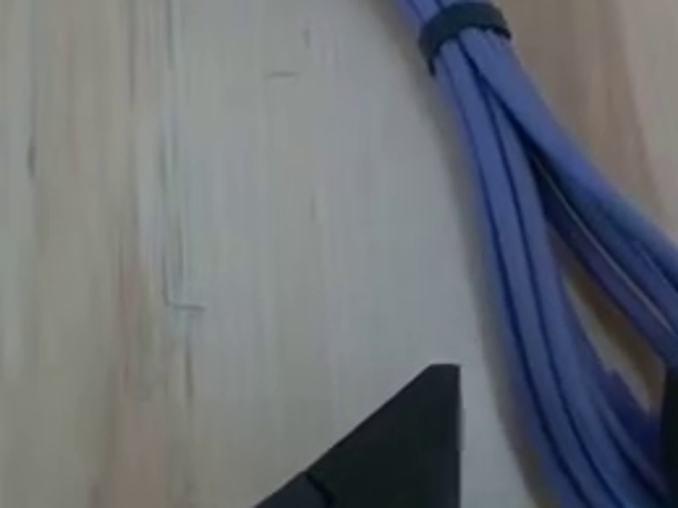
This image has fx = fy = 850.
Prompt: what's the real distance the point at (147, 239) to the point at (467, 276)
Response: 4.7 centimetres

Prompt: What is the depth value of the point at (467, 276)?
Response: 12.7 centimetres

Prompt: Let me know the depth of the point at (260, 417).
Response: 12.3 centimetres

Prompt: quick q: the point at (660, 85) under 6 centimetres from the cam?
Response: no

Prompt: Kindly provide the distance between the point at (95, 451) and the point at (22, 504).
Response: 1.1 centimetres

